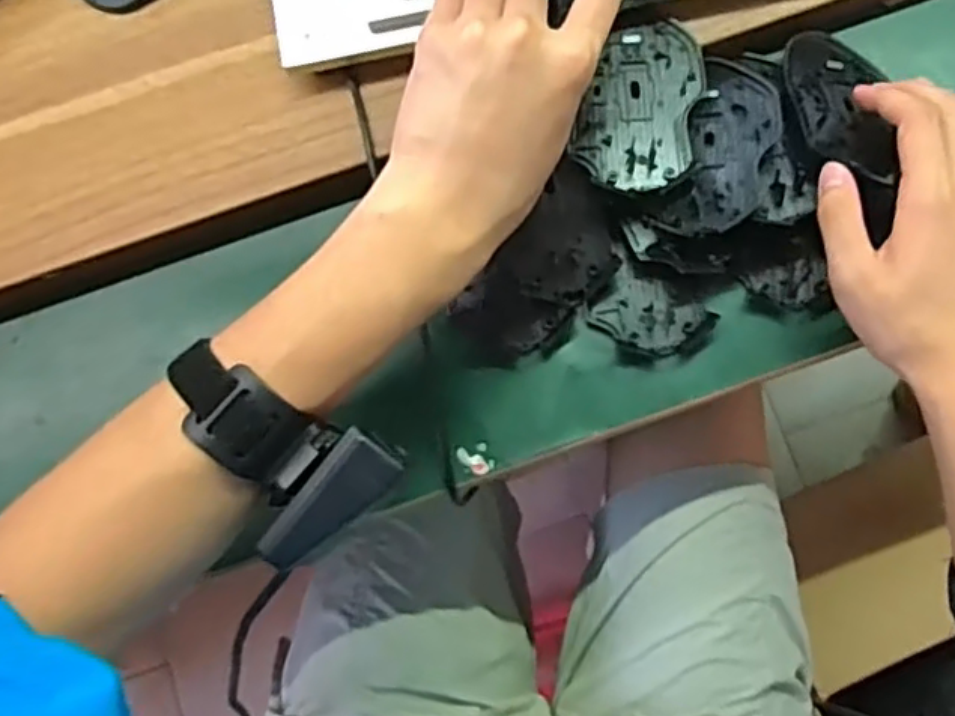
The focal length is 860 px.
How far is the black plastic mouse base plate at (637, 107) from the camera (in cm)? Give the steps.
Endpoints: (637, 24), (637, 193)
Physical span ≈ 9.2 cm
Apparent span = 193 - 24 = 169 px
Distance from the camera = focal length * physical span / apparent span = 860 * 9.2 / 169 = 46.8 cm
